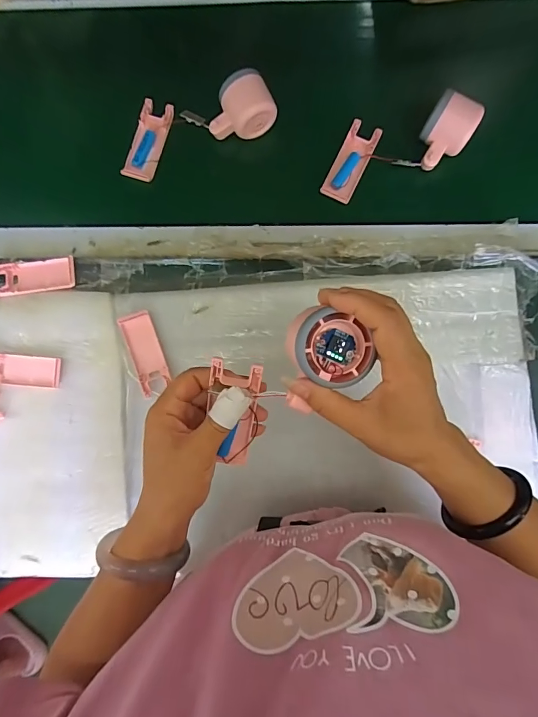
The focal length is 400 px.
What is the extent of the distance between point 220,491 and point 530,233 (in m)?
0.50

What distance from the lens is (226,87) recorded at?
485 mm

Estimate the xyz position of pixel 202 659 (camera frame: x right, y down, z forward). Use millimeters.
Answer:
(-37, 169, 226)

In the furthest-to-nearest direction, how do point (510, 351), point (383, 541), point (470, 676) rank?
point (510, 351) > point (383, 541) > point (470, 676)

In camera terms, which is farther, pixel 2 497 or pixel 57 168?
pixel 57 168

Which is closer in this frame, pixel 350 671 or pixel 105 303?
pixel 350 671

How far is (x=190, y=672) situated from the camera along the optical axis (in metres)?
0.22

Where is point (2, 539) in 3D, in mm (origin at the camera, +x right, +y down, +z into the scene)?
(-334, 227, 504)

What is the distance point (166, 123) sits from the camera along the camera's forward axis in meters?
0.52

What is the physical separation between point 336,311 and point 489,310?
305 mm

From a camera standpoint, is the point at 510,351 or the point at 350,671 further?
the point at 510,351

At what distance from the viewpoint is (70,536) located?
1.634 feet

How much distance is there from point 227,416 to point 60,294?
344mm

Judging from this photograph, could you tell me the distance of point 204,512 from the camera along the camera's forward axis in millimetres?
518

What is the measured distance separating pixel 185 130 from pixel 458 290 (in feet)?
1.32

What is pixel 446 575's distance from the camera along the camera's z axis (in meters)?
0.24

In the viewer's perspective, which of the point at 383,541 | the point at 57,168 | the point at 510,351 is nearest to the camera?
the point at 383,541

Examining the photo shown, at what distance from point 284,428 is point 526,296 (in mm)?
340

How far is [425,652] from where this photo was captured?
210 mm

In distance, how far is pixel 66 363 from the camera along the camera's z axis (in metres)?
0.51

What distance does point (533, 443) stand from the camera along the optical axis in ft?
1.58

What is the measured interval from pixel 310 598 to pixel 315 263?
37.3 cm

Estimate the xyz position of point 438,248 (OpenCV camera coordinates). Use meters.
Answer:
(0.211, -0.137, 0.501)
